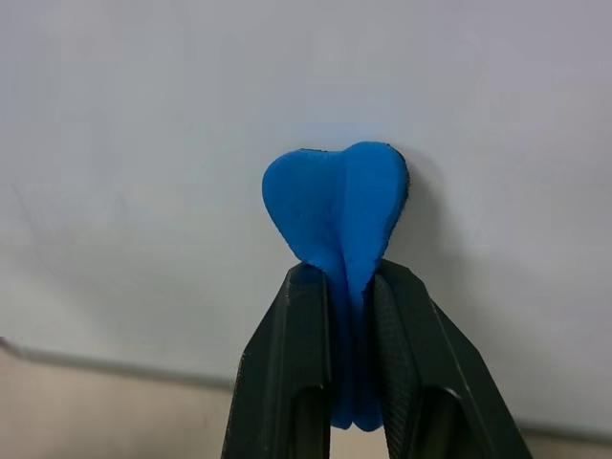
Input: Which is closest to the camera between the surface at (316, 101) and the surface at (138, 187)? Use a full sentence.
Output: From the camera's viewpoint, the closer of the surface at (316, 101) and the surface at (138, 187) is the surface at (316, 101).
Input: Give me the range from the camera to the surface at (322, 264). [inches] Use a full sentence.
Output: Relative to the camera, the surface at (322, 264) sits at a depth of 3.4 inches.
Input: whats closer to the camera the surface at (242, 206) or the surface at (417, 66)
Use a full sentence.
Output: Between the surface at (242, 206) and the surface at (417, 66), the lens is nearest to the surface at (417, 66).
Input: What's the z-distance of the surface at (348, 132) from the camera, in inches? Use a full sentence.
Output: The depth at the surface at (348, 132) is 3.6 inches.
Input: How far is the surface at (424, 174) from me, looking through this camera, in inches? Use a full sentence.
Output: Measured from the camera, the surface at (424, 174) is 3.7 inches away.
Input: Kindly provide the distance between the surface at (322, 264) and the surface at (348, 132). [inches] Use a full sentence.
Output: The distance separating the surface at (322, 264) and the surface at (348, 132) is roughly 1.3 inches.
